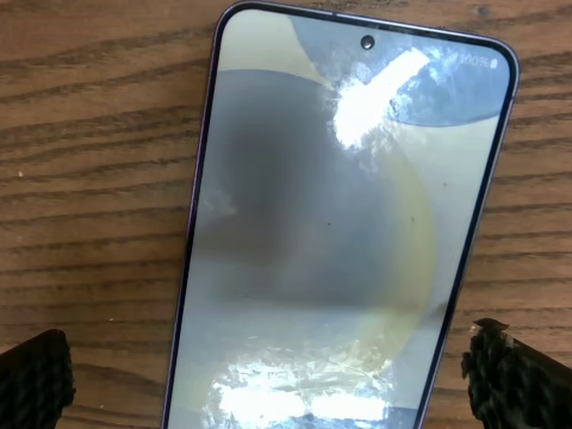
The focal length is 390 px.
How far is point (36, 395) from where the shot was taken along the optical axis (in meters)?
0.07

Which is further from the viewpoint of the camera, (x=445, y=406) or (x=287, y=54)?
(x=445, y=406)

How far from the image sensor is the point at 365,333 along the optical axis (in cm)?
11.1

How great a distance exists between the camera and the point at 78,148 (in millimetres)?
107

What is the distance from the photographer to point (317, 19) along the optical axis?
9.5cm

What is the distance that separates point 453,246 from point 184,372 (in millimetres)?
85

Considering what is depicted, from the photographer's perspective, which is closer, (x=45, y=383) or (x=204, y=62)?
(x=45, y=383)

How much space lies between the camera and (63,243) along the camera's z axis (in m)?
0.11

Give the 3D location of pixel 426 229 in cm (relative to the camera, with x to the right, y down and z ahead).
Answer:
(3.6, 0.4, 10.4)

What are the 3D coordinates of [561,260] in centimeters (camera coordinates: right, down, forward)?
(7.9, 1.3, 11.6)

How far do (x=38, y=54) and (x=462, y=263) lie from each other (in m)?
0.13

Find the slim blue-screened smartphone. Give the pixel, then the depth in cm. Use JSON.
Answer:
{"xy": [340, 215], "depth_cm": 10.4}

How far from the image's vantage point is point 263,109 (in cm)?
9.8

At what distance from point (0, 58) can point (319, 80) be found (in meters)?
0.09

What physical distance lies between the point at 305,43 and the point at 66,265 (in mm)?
94

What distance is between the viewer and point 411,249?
0.10 m

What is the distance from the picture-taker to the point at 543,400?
0.246 feet
